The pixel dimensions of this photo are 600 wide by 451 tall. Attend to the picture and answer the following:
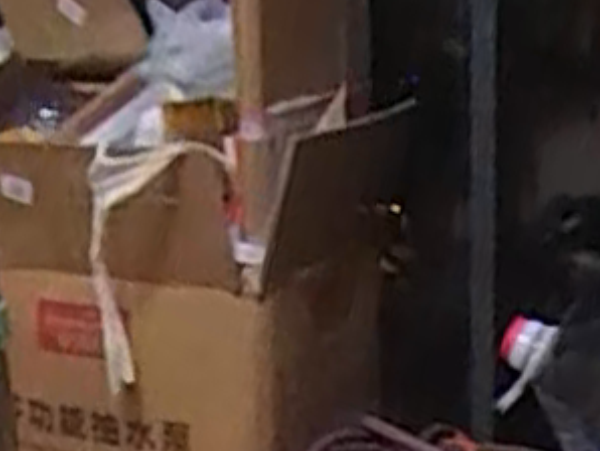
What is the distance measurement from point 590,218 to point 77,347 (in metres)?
0.82

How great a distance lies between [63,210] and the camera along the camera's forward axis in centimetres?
144.6

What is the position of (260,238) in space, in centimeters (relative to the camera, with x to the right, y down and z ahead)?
(-4.0, 1.3, 142.3)

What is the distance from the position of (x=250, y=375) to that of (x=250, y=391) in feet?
0.06

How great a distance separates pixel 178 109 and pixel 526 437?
55.8 centimetres

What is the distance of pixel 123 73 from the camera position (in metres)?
1.64

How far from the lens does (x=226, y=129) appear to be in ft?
4.91

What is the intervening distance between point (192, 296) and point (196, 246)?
0.06m

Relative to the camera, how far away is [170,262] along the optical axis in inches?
57.29

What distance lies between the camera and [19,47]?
1637 mm

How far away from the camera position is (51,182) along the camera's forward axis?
144.6 centimetres

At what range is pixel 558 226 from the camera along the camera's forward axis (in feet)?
6.39

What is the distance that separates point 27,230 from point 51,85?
0.664 feet

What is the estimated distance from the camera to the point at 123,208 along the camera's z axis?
1418 millimetres

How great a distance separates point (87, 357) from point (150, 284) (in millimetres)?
119

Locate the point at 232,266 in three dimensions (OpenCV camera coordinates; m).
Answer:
(-0.070, 0.043, 1.446)

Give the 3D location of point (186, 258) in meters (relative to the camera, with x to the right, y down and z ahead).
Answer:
(-0.118, 0.035, 1.445)

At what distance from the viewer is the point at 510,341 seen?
162.3cm
